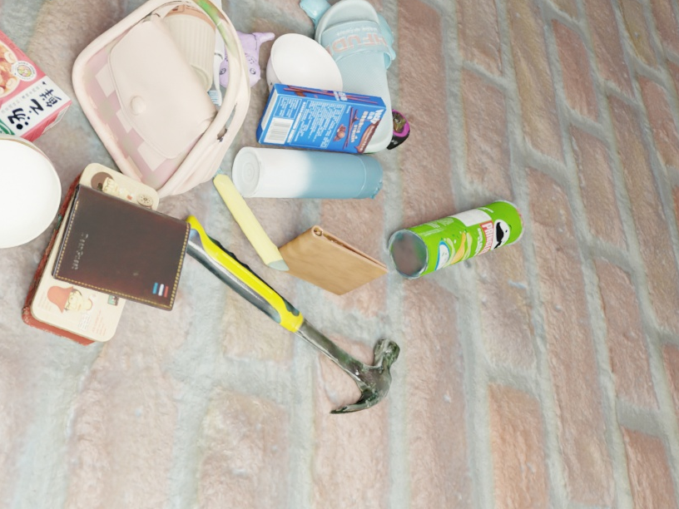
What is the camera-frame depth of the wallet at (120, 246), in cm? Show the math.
Edges: (63, 227), (182, 261)
Actual size parallel to the image plane ≈ 12.1 cm
Size in pixels = √((182 − 63)² + (261 − 227)²) = 124 px
Focal length ≈ 760 px
Depth = focal length × actual size ÷ size in pixels = 760 × 12.1 ÷ 124 = 74.2 cm
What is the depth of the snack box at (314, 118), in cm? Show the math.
Edges: (263, 112), (377, 127)
Actual size parallel to the image plane ≈ 15.4 cm
Size in pixels = √((377 − 263)² + (127 − 112)²) = 115 px
Depth = focal length × actual size ÷ size in pixels = 760 × 15.4 ÷ 115 = 101.8 cm
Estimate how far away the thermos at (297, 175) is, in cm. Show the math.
Edges: (232, 172), (382, 174)
Actual size parallel to the image plane ≈ 19.9 cm
Size in pixels = √((382 − 232)² + (174 − 172)²) = 150 px
Depth = focal length × actual size ÷ size in pixels = 760 × 19.9 ÷ 150 = 100.8 cm
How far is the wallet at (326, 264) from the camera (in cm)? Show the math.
Edges: (279, 247), (386, 272)
Actual size parallel to the image plane ≈ 13.4 cm
Size in pixels = √((386 − 279)² + (272 − 247)²) = 110 px
Depth = focal length × actual size ÷ size in pixels = 760 × 13.4 ÷ 110 = 92.6 cm
